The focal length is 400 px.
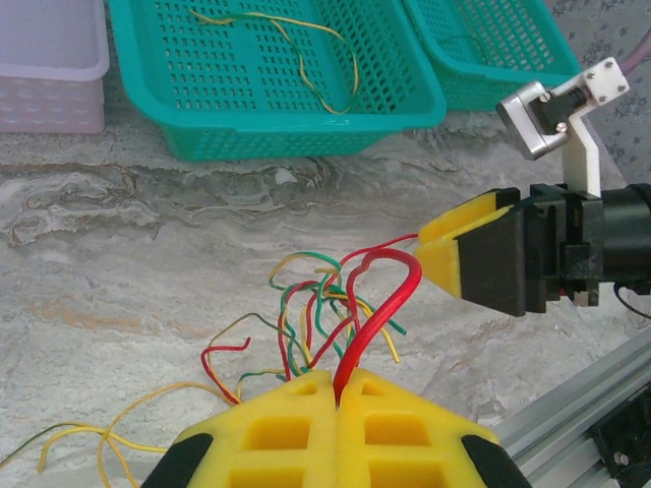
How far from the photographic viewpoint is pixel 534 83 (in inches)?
8.64

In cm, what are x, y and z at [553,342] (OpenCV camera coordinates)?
(25.5, 11.1, 45.1)

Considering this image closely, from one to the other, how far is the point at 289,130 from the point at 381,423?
0.24 m

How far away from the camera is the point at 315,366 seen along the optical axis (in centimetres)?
33.2

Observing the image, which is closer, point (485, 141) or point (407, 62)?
point (407, 62)

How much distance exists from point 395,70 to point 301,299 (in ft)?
0.79

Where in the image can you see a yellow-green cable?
(305,51)

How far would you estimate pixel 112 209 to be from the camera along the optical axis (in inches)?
12.40

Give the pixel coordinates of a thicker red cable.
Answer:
(392, 305)

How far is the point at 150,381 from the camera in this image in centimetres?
28.2

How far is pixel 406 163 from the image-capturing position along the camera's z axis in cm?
46.2

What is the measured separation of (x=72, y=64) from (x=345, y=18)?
27.8 centimetres

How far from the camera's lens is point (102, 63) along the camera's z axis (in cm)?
26.5

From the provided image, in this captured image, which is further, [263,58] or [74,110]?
[263,58]

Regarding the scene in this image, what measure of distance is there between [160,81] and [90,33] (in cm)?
7.5

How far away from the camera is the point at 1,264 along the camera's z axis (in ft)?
0.89

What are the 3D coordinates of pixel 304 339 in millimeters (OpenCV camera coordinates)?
(-22, 79, 334)

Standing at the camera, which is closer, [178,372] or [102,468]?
[102,468]

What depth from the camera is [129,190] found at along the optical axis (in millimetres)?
326
